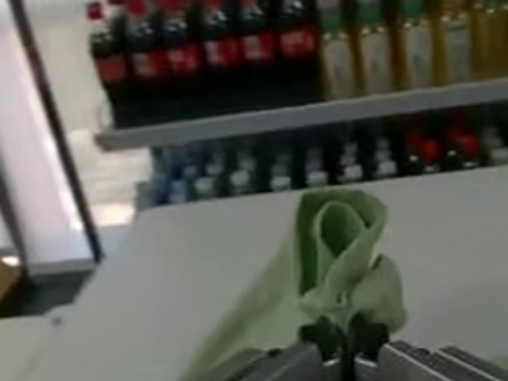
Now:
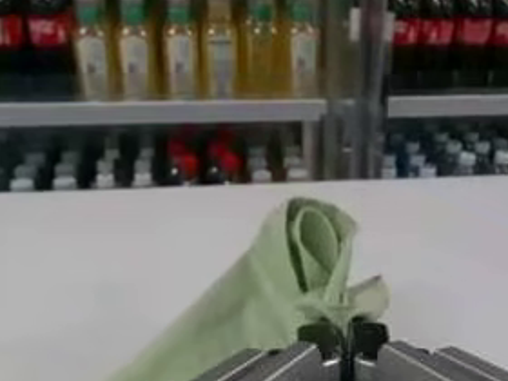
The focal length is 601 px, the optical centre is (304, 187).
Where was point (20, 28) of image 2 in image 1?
[274, 41]
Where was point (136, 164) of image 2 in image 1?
[377, 154]
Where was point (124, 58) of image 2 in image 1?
[365, 56]
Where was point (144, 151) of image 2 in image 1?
[381, 142]
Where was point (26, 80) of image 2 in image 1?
[281, 88]
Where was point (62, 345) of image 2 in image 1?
[455, 306]
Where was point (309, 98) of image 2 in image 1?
out of view
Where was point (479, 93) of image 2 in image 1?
out of view
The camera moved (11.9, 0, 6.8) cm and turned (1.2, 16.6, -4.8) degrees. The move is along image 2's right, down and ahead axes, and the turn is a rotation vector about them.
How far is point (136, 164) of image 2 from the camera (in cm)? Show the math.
In image 1: (377, 154)
Lens distortion: small
Corrected for the turn = (377, 154) rotated by (-1.2, -16.6, 4.8) degrees = (204, 165)
Shift in x = 204 - 136 = 68 px
Pixels from centre = 204 - 304 = -100 px
Depth = (focal length × move right - pixels from centre × move ahead) / shift = (601 × 11.9 - (-100) × 6.8) / 68 = (7151.9 - (-680)) / 68 = 7831.9 / 68 = 115.2 cm
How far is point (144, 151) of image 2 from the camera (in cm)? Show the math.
In image 1: (381, 142)
Lens distortion: small
Corrected for the turn = (381, 142) rotated by (-1.2, -16.6, 4.8) degrees = (209, 154)
Shift in x = 209 - 144 = 65 px
Pixels from centre = 209 - 304 = -95 px
Depth = (focal length × move right - pixels from centre × move ahead) / shift = (601 × 11.9 - (-95) × 6.8) / 65 = (7151.9 - (-646)) / 65 = 7797.9 / 65 = 120.0 cm
